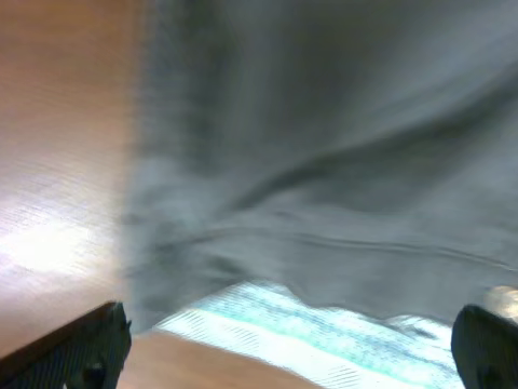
Q: How far is it, along the gripper's heading, from the fingertips to the small pale button, in inches? Reply in plain English.
A: It's 2.5in.
Q: Horizontal alignment with the small pale button requires moving which way, left or right? Reply in plain English.
A: Right, judging by the image.
